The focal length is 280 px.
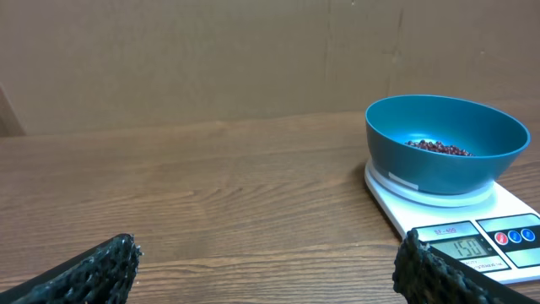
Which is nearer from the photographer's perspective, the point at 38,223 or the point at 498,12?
the point at 38,223

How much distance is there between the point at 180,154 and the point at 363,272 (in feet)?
1.164

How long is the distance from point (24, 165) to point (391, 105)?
630 millimetres

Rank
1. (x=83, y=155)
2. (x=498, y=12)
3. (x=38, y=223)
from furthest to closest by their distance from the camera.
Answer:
(x=498, y=12) → (x=83, y=155) → (x=38, y=223)

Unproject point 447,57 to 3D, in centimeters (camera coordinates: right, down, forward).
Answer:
(37.7, -20.5, 58.1)

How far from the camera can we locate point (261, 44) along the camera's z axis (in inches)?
21.40

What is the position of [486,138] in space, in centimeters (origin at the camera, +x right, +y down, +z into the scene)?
(27.2, -1.8, 34.3)

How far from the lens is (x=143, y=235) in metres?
0.329

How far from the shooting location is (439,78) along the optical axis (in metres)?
0.605

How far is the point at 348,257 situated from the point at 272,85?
40.1cm

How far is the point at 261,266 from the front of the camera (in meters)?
0.283

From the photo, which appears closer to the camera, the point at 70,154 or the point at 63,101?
the point at 70,154

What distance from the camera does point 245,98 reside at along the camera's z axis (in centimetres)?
59.8

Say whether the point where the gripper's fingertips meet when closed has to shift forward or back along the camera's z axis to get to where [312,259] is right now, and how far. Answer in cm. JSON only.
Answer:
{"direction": "forward", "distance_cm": 19.2}

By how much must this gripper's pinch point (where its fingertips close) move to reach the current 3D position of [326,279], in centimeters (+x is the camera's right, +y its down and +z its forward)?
(5.4, 9.0, 17.1)

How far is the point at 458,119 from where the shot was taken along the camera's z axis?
1.225 feet

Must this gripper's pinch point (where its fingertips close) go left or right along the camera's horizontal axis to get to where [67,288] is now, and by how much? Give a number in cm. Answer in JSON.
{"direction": "left", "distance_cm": 4.7}

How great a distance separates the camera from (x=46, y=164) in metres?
0.490

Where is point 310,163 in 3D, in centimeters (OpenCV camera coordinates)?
(6.3, 1.7, 44.7)

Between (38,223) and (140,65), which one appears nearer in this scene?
(38,223)

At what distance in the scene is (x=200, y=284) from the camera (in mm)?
269

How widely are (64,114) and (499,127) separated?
77.1cm

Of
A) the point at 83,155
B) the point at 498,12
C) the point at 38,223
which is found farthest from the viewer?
the point at 498,12

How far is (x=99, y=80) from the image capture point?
55.7 cm

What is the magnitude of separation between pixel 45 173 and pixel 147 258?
30.8 centimetres

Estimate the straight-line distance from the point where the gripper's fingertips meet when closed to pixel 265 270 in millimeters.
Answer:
203

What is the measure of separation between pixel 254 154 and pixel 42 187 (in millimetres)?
339
